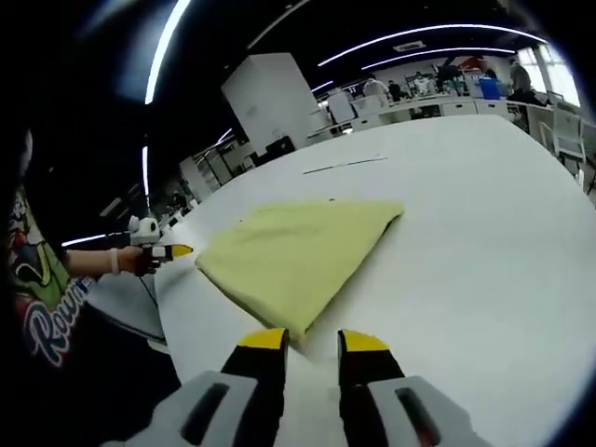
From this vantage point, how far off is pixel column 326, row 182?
It's roughly 17.2 inches from the lens.
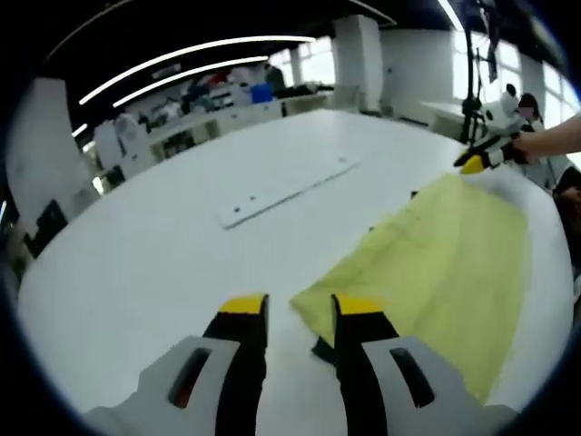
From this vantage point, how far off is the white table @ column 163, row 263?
It's roughly 8.1 inches from the lens.
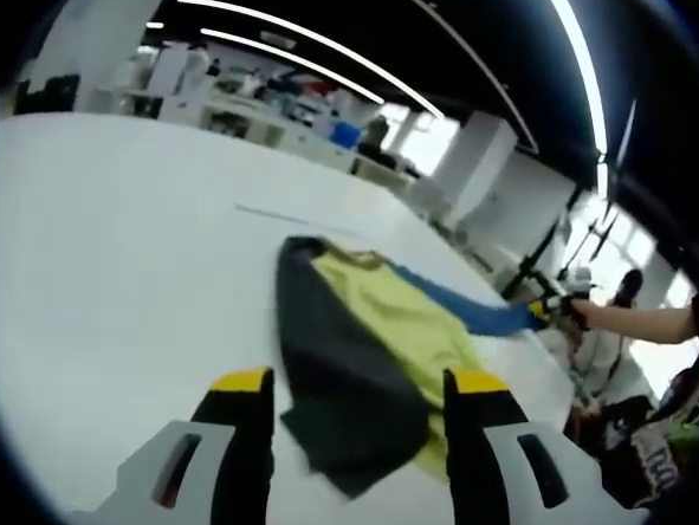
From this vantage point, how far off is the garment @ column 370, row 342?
It's roughly 9.7 inches from the lens.
